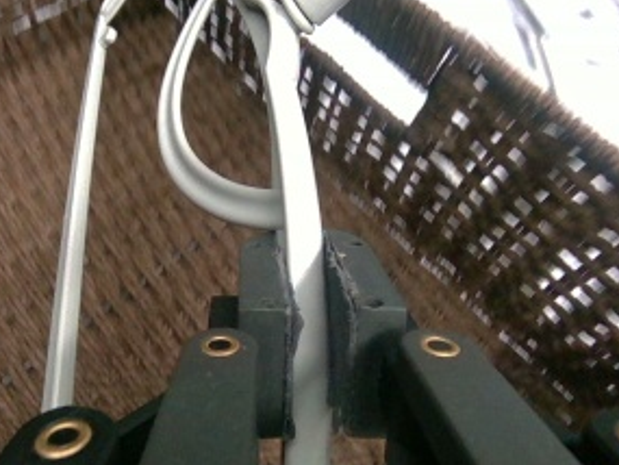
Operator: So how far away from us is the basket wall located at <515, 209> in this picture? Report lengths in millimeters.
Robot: About 196 mm.
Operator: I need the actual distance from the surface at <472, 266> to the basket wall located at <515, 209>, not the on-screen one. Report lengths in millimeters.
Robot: About 46 mm.
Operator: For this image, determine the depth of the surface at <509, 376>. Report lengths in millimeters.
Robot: About 240 mm.
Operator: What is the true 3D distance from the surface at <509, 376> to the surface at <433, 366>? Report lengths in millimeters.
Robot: About 197 mm.
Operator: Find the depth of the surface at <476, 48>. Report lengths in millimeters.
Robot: About 170 mm.
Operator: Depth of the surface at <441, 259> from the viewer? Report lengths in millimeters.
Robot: About 248 mm.
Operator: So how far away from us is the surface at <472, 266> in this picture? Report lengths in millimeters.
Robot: About 234 mm.
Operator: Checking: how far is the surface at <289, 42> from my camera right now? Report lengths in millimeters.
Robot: About 126 mm.
